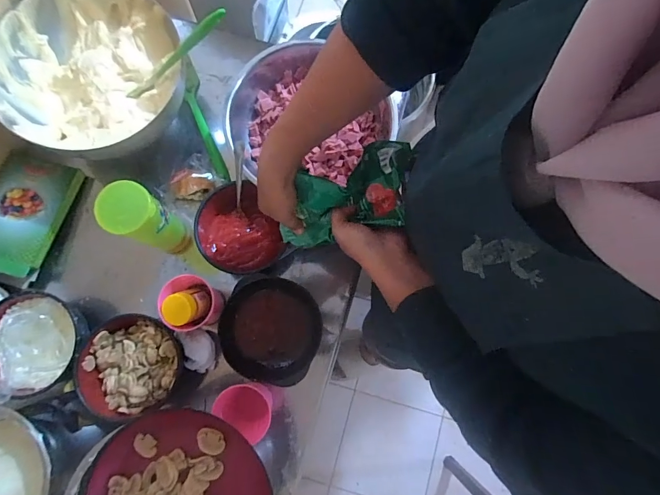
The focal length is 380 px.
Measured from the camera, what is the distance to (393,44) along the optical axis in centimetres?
32.3

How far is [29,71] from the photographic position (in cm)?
59.9

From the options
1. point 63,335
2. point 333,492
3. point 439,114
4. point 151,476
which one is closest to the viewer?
point 439,114

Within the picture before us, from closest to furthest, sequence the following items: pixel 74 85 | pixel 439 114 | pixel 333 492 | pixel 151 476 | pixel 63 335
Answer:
pixel 439 114, pixel 151 476, pixel 63 335, pixel 74 85, pixel 333 492

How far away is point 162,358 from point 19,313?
222mm

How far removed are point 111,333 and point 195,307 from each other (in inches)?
5.79

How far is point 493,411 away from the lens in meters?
0.298

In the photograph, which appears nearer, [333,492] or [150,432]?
[150,432]

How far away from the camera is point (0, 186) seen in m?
0.600

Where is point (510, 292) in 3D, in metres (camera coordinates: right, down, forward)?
(0.107, 0.027, 0.225)

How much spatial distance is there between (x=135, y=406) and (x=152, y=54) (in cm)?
54.5

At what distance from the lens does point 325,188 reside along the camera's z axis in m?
0.442

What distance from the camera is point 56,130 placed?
59.5cm

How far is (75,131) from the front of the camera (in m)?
0.594

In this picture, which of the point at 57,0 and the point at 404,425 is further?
the point at 404,425

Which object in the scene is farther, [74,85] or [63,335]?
[74,85]

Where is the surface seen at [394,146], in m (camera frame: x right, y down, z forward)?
(0.072, -0.113, 0.427)

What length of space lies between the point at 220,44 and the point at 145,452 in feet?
2.232

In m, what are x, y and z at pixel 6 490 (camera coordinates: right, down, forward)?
(-0.462, 0.347, 0.522)

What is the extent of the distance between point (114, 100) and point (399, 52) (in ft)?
1.569

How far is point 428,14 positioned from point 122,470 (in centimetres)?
58.5

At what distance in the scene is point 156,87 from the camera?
1.898 ft

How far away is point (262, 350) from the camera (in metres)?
0.585
